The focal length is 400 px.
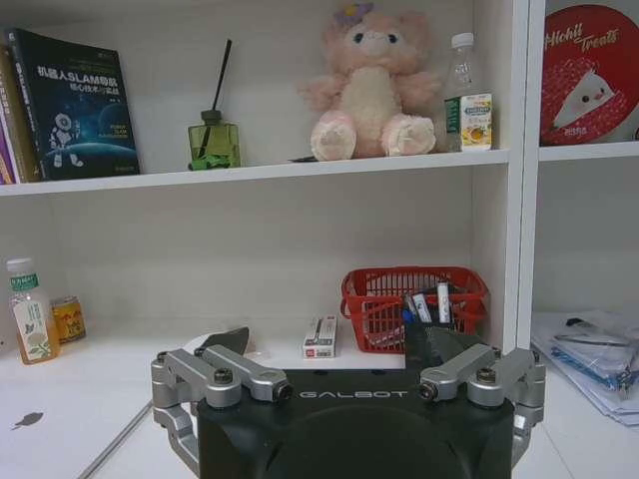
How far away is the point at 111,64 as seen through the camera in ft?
2.710

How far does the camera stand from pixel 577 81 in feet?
2.177

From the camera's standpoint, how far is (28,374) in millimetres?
739

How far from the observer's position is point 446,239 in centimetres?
83.7

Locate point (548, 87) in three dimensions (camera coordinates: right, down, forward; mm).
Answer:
(377, -271, 671)

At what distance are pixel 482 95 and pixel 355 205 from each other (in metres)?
0.342

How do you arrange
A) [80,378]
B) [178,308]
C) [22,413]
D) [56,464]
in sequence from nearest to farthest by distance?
[56,464]
[22,413]
[80,378]
[178,308]

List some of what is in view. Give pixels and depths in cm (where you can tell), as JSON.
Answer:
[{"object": "plush bunny", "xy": [369, 84], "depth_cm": 68.1}, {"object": "green-labelled bottle", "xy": [27, 317]}]

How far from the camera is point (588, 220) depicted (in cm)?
78.0

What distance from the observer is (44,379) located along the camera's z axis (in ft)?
2.334

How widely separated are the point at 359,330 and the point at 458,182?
0.357 meters

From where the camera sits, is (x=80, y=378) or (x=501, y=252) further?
(x=80, y=378)

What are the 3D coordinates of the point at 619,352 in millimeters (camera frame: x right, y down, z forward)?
(440, 153, 599)

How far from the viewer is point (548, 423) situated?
0.516m

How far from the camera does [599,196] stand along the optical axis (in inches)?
30.22

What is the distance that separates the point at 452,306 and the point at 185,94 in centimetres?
68.1

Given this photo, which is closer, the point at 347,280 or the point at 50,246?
the point at 347,280

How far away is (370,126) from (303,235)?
30.0 centimetres
